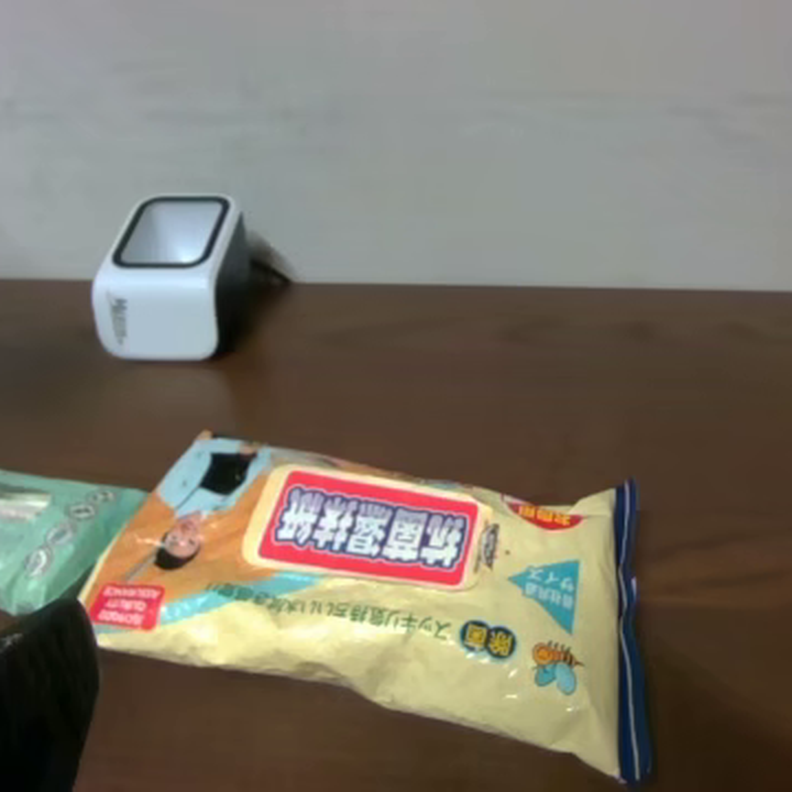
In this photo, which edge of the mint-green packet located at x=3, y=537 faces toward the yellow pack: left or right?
right
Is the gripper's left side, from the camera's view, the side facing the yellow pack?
yes
